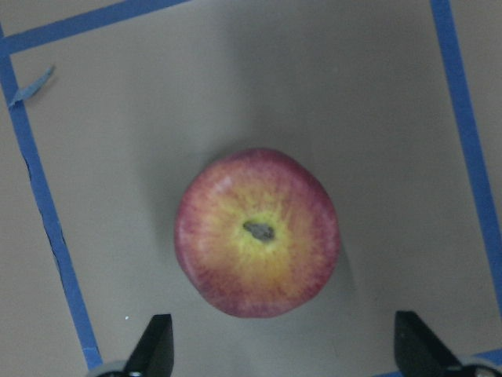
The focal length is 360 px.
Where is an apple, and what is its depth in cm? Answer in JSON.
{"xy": [256, 239], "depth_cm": 14.2}
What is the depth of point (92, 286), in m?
0.213
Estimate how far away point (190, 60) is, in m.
0.198
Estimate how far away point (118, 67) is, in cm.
20.0
